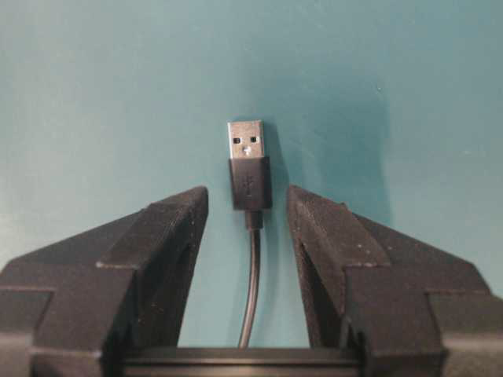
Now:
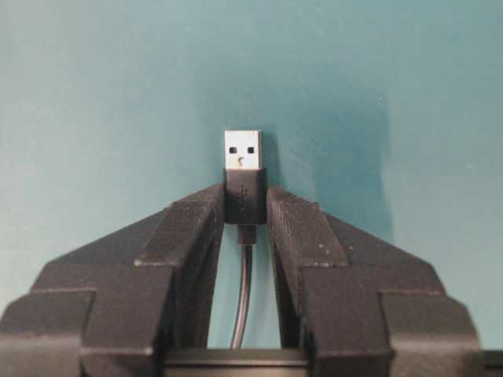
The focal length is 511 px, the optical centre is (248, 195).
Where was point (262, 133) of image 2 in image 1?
[263, 123]
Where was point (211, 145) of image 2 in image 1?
[216, 136]
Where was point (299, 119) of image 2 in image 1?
[299, 109]
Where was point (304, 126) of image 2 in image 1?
[304, 115]
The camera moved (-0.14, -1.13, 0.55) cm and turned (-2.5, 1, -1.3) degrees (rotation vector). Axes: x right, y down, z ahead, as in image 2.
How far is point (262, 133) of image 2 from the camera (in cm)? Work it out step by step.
In image 1: (263, 123)
Lens distortion: small
Without the rotation = (263, 123) rotated by (2.5, -1, 1.3) degrees = (256, 100)
Disparity in y = 100 - 133 = -33 px
Pixels from centre = 100 - 195 = -95 px
Depth = (focal length * move down - pixels from centre * move ahead) / disparity = (511 * (-1.13) - (-95) * 0.55) / (-33) = (-577.43 - (-52.25)) / (-33) = -525.18 / (-33) = 15.9 cm
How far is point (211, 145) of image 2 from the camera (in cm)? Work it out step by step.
In image 1: (216, 136)
Lens distortion: small
Without the rotation = (216, 136) rotated by (2.5, -1, 1.3) degrees = (208, 112)
Disparity in y = 112 - 145 = -33 px
Pixels from centre = 112 - 195 = -83 px
Depth = (focal length * move down - pixels from centre * move ahead) / disparity = (511 * (-1.13) - (-83) * 0.55) / (-33) = (-577.43 - (-45.65)) / (-33) = -531.78 / (-33) = 16.1 cm
